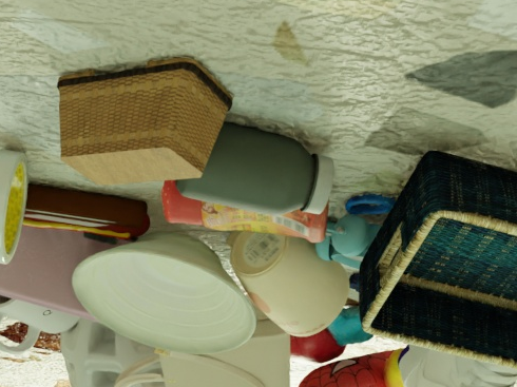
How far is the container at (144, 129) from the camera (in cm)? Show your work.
Opposite edges: (58, 105), (231, 105)
True size ≈ 11.8 cm
Size in pixels = 231 - 58 = 173 px
Focal length ≈ 970 px
Depth = focal length · true size / size in pixels = 970 · 11.8 / 173 = 66.2 cm
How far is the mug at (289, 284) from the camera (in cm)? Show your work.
Opposite edges: (229, 236), (338, 315)
True size ≈ 12.6 cm
Size in pixels = √((338 - 229)² + (315 - 236)²) = 135 px
Depth = focal length · true size / size in pixels = 970 · 12.6 / 135 = 90.5 cm
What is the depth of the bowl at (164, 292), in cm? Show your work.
Opposite edges: (75, 294), (245, 295)
True size ≈ 16.2 cm
Size in pixels = √((245 - 75)² + (295 - 294)²) = 170 px
Depth = focal length · true size / size in pixels = 970 · 16.2 / 170 = 92.4 cm
